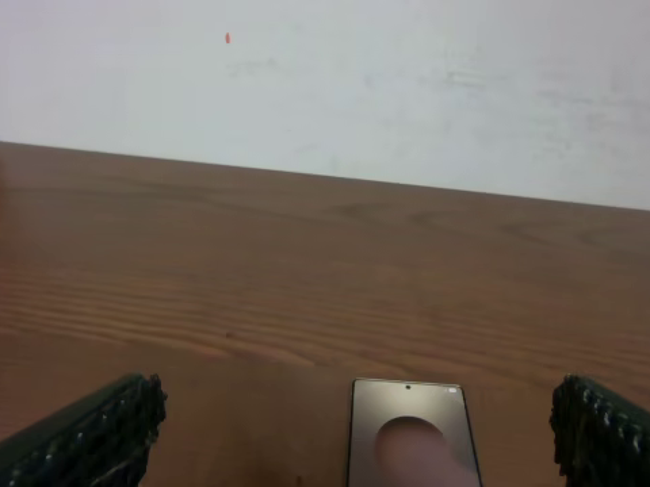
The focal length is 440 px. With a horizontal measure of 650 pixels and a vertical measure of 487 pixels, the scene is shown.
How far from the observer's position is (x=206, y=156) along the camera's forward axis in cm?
62.4

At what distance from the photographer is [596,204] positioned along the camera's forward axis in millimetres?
592

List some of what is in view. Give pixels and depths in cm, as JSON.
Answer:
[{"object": "plain pale wall", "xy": [465, 81], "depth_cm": 53.4}]

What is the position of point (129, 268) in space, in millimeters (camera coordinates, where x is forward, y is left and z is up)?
(413, 176, -23)

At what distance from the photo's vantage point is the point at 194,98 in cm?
58.3

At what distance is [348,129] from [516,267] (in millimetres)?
279

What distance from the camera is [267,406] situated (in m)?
0.290

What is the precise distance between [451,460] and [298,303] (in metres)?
0.177

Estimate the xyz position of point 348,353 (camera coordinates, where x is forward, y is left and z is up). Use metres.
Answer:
(0.332, -0.018, -0.083)

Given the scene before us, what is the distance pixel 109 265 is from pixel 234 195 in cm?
17.9

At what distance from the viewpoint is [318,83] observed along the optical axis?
55.5cm

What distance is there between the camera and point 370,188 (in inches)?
23.18

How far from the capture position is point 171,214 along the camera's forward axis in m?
0.501

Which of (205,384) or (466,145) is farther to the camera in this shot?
(466,145)

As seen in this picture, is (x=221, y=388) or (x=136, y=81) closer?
(x=221, y=388)

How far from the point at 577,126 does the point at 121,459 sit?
617 millimetres

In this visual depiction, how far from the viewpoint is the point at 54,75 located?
59.1cm
